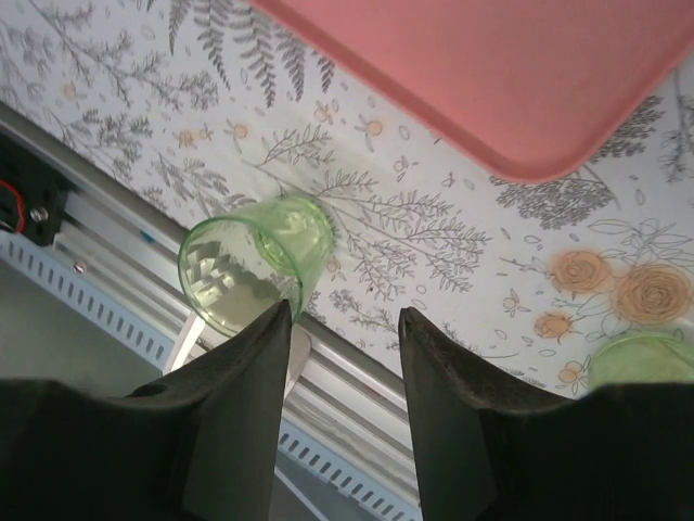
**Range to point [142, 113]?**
Roughly 0.290 m

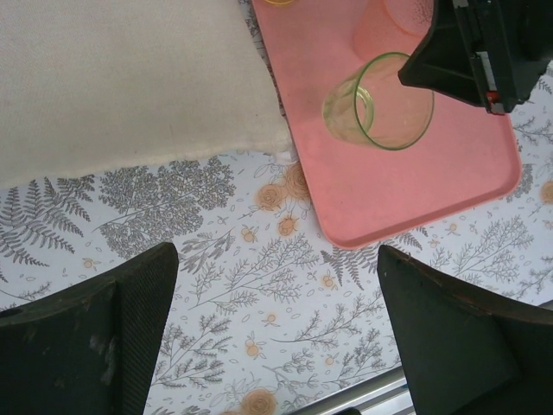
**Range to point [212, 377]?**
Roughly 0.383 m

